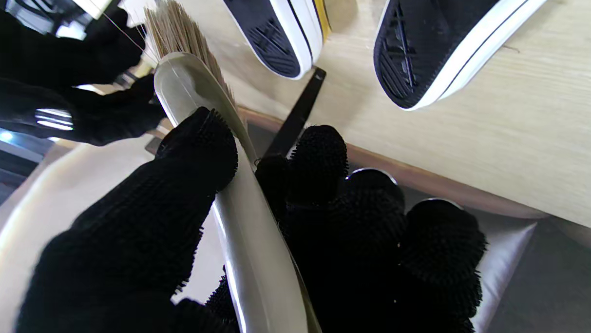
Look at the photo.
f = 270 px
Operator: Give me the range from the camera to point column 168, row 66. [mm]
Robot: It's 122 millimeters away.
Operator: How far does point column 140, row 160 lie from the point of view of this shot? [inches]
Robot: Somewhere near 26.1 inches.
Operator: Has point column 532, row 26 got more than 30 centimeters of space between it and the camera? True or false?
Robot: False.
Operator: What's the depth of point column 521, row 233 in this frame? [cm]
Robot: Maybe 37.2 centimeters.
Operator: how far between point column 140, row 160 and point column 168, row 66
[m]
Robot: It comes to 0.637 meters.
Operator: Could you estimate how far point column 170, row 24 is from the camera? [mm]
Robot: Approximately 134 millimeters.
